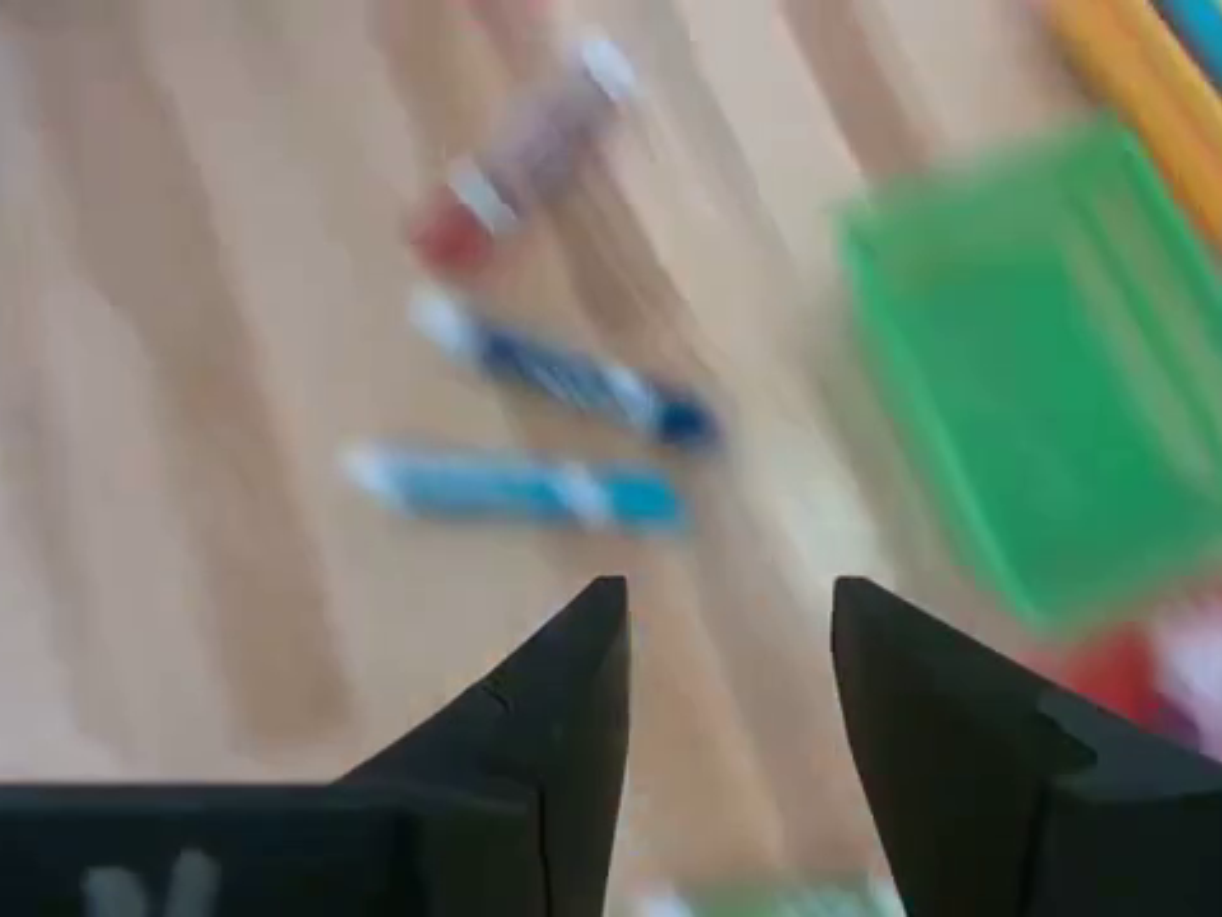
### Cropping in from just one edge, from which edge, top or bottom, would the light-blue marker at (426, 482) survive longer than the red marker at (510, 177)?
top

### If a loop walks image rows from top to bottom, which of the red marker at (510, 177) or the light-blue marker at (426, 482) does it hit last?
the light-blue marker

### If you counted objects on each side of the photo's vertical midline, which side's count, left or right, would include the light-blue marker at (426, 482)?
left

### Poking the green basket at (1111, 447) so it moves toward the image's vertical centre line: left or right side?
right

